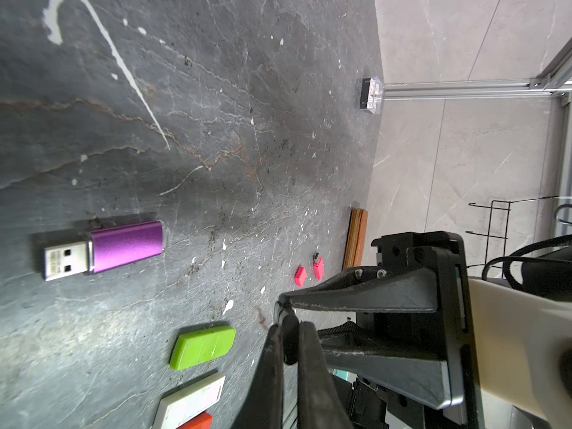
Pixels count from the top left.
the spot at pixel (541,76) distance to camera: 24.1 in
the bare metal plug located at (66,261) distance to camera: 3.8 in
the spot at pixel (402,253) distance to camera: 6.1 in
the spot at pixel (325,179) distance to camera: 14.6 in
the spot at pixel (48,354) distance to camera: 4.0 in
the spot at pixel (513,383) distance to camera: 4.0 in
